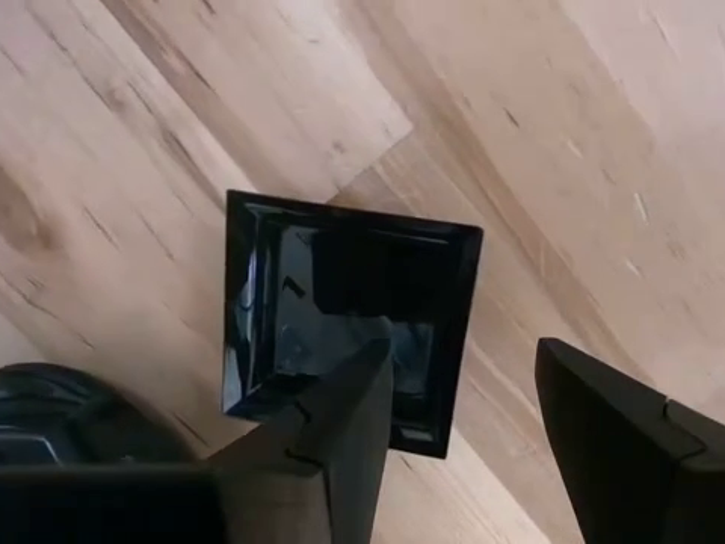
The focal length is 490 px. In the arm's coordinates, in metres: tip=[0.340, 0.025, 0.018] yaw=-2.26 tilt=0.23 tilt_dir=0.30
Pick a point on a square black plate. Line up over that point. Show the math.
Square black plate: pixel (348, 321)
Where the gripper would land: (481, 316)
Offset right in the image ≈ -0.035 m
Offset up in the image ≈ 0.000 m
Image right, in the arm's axes = (cos(yaw), sin(yaw)) = (cos(-2.26), sin(-2.26)) = (-0.636, -0.772)
Image up, in the arm's axes = (-sin(yaw), cos(yaw)) = (0.772, -0.636)
Move = offset right * image right + offset up * image up = -0.035 * (-0.636, -0.772) + 0.000 * (0.772, -0.636) = (0.022, 0.027) m
Goal = tip + move = (0.340, 0.025) + (0.022, 0.027) = (0.362, 0.052) m
Distance to move = sqrt(0.022^2 + 0.027^2) = 0.035 m
Lined up before the move (within 0.02 m)? 0.035 >= 0.02, so no
